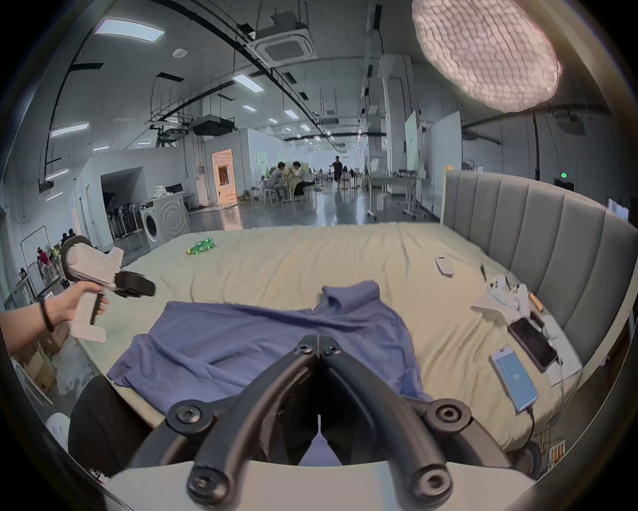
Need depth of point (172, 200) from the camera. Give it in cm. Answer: 221.0 centimetres.
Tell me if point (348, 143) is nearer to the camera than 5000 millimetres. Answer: No.
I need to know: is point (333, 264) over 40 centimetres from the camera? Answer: Yes.
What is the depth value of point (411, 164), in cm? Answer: 353.6 centimetres.
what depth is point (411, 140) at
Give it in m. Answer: 3.332 metres.
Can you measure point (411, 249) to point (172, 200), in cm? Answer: 309.3 centimetres.
